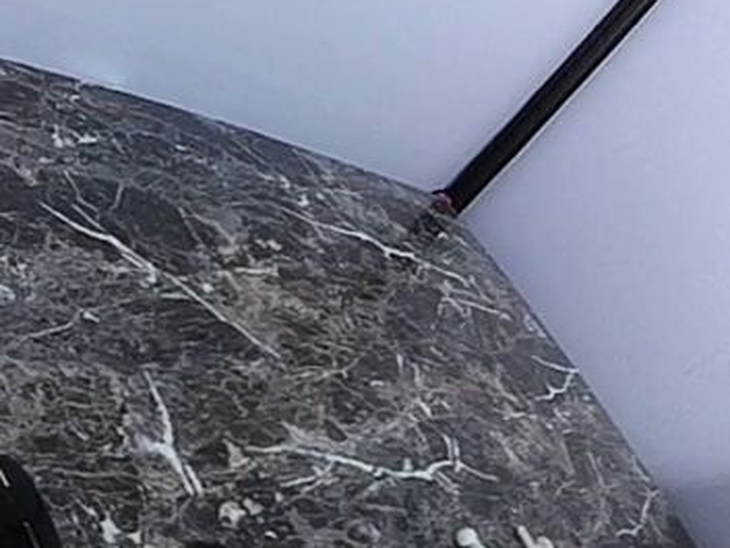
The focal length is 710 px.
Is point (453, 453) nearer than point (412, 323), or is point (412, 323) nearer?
point (453, 453)

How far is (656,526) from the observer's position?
66.7 cm

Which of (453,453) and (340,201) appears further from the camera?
(340,201)

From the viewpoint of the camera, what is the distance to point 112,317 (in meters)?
0.350

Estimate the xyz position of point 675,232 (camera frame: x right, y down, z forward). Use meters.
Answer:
(0.397, -0.057, 0.852)

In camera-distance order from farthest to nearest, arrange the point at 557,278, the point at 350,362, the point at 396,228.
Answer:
the point at 557,278 → the point at 396,228 → the point at 350,362

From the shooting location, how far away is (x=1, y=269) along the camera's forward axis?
31.6 cm

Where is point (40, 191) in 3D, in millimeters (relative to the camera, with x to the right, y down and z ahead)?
(-188, -51, 382)

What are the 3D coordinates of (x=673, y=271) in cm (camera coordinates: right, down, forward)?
(39.3, -0.7, 84.9)

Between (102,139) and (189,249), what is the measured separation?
111mm

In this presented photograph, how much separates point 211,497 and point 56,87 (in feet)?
1.113

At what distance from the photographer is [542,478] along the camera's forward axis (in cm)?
55.6

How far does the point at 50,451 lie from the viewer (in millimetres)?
263

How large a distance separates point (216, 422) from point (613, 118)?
0.764 metres

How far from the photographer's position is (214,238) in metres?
0.476

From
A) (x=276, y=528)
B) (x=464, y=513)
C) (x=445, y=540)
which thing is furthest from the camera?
(x=464, y=513)

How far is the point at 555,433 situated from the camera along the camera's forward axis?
2.118 ft

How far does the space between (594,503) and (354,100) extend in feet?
1.584

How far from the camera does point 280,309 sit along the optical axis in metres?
0.469

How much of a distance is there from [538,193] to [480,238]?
0.109 m

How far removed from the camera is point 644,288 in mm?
869

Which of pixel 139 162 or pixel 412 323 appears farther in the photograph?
pixel 412 323

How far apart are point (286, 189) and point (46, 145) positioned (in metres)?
0.244
